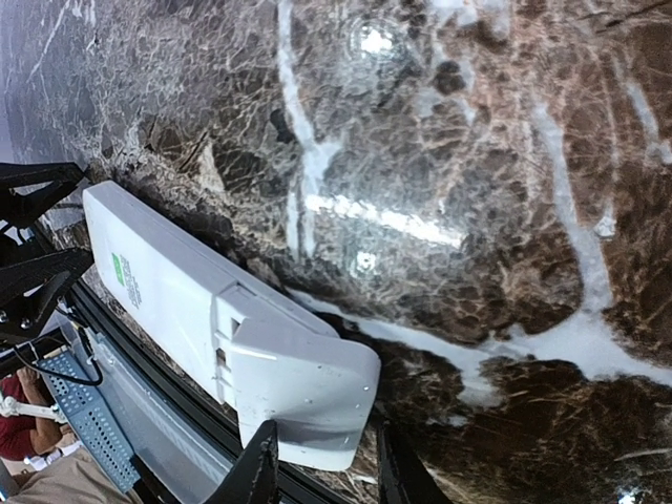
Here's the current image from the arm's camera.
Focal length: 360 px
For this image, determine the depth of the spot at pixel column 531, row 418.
about 6.6cm
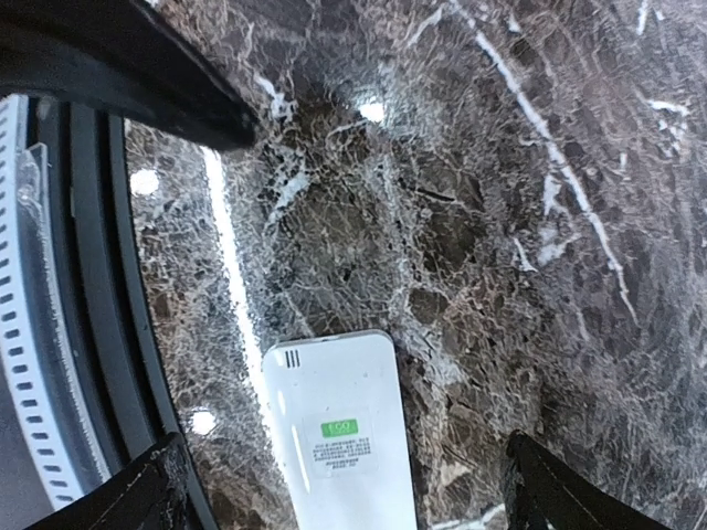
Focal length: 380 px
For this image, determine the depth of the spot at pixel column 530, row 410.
about 16.0cm
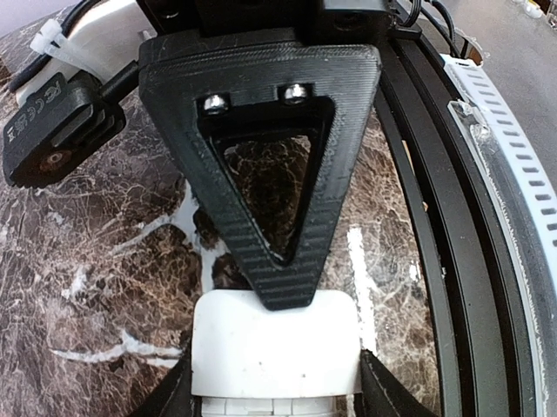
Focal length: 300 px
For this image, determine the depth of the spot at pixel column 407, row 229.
about 13.6cm
